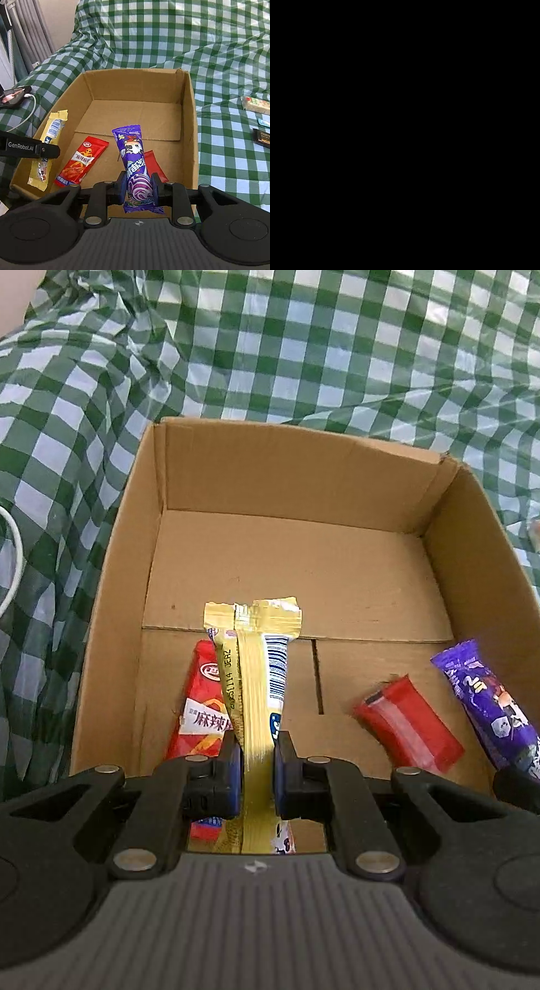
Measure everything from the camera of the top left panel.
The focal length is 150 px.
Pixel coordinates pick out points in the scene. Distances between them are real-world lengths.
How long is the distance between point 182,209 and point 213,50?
553mm

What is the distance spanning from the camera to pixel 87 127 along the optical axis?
38.9 cm

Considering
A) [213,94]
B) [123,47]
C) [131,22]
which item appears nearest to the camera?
[213,94]

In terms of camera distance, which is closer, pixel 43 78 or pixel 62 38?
pixel 43 78

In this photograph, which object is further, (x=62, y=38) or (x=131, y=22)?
(x=62, y=38)

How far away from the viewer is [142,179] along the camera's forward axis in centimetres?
12.6

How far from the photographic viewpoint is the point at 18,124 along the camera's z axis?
0.959 feet

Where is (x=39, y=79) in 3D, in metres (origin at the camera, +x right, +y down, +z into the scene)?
(-0.280, -0.162, 0.374)

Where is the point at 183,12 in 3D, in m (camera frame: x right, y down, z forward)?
(0.170, -0.453, 0.419)

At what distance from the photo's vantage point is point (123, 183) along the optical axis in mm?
110

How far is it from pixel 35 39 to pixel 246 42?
3.526 ft

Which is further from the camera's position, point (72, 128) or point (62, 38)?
point (62, 38)

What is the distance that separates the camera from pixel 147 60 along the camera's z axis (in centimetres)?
55.6

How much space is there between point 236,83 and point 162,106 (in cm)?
29.8

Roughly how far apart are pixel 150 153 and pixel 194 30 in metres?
0.485

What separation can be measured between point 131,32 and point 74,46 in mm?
234

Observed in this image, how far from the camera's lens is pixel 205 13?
0.396 m

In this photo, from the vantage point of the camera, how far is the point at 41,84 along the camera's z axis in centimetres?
37.0

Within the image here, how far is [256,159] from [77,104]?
0.474 m

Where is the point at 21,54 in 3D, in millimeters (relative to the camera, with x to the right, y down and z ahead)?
(-630, -448, 602)

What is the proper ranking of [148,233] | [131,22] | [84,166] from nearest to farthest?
[148,233], [84,166], [131,22]

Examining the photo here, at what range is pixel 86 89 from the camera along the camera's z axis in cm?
42.0

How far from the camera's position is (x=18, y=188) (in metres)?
0.185
